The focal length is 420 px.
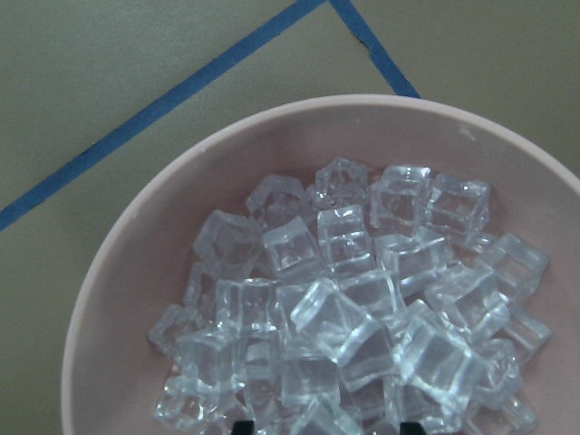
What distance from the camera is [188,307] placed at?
19.4 cm

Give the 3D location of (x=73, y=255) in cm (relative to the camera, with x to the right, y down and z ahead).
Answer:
(-12.6, 2.3, 24.3)

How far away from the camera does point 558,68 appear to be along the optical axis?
0.24 metres

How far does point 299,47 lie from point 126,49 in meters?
0.10

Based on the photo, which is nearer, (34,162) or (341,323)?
(341,323)

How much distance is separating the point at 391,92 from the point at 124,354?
0.628 ft

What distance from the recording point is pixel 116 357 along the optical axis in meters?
0.16

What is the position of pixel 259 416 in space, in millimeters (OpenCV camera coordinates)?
(-14, 88, 183)

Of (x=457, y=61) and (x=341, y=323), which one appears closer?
(x=341, y=323)

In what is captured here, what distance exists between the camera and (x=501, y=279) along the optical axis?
17.6 cm

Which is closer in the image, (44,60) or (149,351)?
(149,351)

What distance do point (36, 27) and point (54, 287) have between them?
0.511 feet

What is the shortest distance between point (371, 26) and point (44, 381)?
0.28 metres

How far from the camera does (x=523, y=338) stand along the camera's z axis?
18.1cm

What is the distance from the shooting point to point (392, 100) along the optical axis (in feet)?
0.46

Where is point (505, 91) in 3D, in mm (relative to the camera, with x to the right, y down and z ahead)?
(121, -71, 237)

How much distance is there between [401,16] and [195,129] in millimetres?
136

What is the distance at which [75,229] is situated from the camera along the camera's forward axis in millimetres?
244

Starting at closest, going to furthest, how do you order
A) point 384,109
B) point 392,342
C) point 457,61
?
point 384,109 → point 392,342 → point 457,61

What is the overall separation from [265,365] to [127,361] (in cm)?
5.7

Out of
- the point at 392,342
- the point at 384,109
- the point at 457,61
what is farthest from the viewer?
the point at 457,61

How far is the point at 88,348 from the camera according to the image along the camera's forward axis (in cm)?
14.8

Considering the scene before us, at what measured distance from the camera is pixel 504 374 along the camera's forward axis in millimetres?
167
